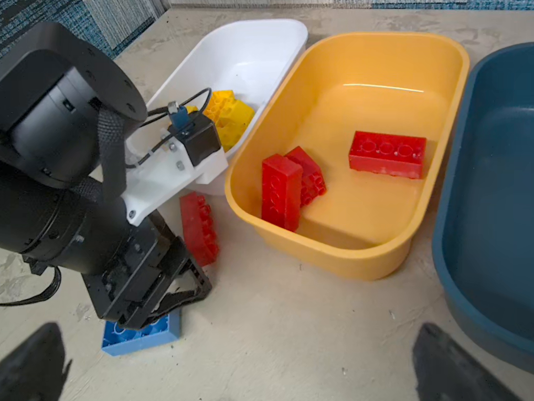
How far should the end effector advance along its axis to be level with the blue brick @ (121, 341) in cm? 14.4 centimetres
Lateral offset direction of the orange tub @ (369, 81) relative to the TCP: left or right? right
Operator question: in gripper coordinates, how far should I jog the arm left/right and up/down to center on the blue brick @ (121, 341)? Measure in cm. 10.5 centimetres to the left and 19.0 centimetres down
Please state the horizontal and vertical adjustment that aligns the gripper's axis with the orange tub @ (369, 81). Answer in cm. 15.1 centimetres to the right and 3.1 centimetres down
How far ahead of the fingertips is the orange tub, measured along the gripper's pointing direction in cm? 34.8 centimetres
